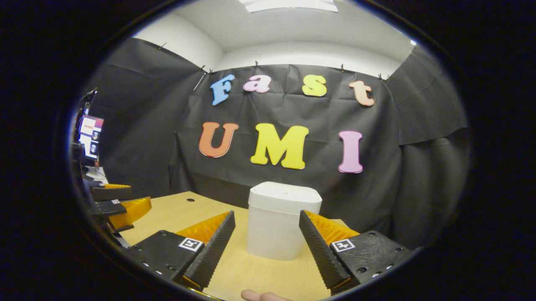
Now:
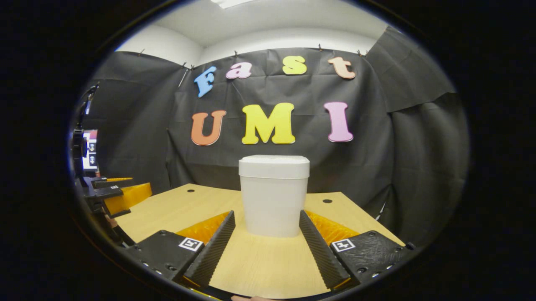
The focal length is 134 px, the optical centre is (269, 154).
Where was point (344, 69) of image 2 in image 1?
[364, 95]
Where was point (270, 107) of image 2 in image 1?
[284, 128]
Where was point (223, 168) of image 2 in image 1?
[227, 183]
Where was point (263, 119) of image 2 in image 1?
[276, 140]
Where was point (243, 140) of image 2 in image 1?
[252, 159]
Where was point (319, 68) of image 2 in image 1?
[339, 91]
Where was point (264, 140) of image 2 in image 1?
[274, 162]
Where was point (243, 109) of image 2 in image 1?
[257, 127]
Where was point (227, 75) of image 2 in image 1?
[244, 86]
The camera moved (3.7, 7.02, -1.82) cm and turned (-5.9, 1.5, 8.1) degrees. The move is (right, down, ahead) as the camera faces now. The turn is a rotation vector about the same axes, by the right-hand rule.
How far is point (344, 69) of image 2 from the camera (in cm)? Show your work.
Same point in image 1: (364, 95)
Lens distortion: too large to triangulate
Depth ≈ 69.7 cm
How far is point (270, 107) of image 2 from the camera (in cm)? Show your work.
Same point in image 1: (284, 128)
Lens distortion: too large to triangulate
Depth ≈ 86.2 cm
